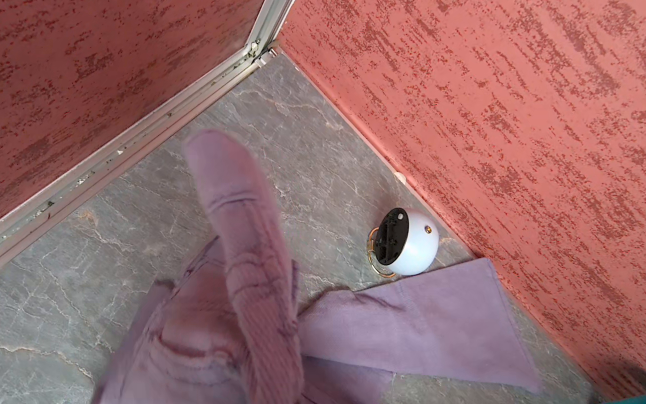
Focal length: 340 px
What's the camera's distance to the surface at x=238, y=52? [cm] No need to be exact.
approx. 60 cm

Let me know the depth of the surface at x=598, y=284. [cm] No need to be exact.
approx. 61 cm

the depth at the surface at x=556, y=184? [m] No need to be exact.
approx. 0.54 m

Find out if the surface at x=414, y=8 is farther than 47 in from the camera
no

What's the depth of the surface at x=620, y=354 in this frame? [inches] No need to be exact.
approx. 26 in

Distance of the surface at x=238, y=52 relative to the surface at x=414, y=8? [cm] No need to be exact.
approx. 29 cm

